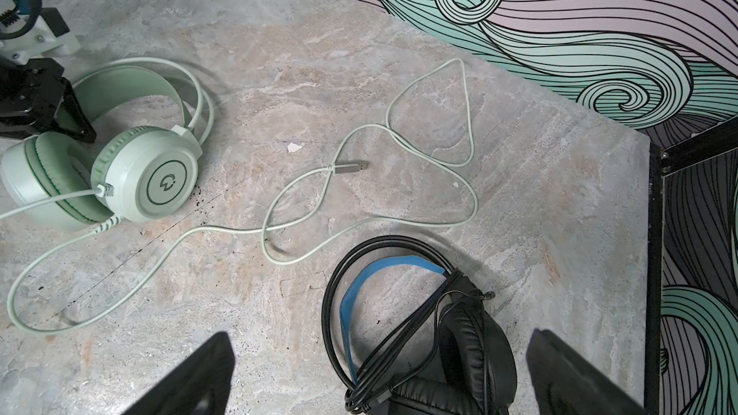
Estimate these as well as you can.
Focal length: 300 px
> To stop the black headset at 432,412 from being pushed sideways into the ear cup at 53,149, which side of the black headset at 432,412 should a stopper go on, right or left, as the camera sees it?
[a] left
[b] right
[a] left
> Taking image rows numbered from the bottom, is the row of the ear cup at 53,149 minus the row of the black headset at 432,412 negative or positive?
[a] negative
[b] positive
[b] positive
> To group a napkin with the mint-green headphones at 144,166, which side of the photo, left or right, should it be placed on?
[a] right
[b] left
[b] left
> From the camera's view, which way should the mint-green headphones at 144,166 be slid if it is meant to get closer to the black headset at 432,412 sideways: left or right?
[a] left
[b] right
[b] right
